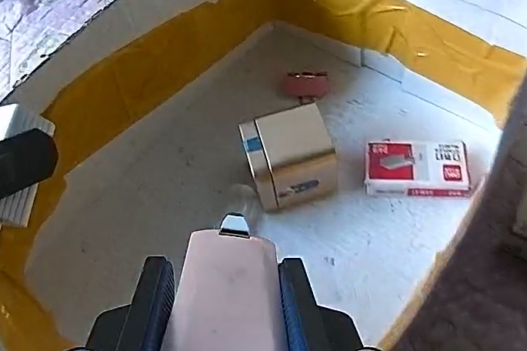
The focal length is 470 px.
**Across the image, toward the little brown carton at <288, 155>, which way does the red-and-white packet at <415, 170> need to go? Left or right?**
Left.

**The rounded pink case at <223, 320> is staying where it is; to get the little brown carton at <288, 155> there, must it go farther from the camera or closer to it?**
Closer.

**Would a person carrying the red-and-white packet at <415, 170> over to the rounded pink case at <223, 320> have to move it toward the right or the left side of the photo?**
Left.

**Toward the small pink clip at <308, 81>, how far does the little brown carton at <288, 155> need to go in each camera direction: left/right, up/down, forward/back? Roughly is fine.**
Right 25 millimetres, up 53 millimetres, forward 74 millimetres.

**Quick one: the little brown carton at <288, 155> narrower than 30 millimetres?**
No.

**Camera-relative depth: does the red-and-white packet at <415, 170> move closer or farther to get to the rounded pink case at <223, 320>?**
Closer.

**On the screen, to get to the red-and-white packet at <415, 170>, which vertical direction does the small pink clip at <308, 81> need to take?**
Down.

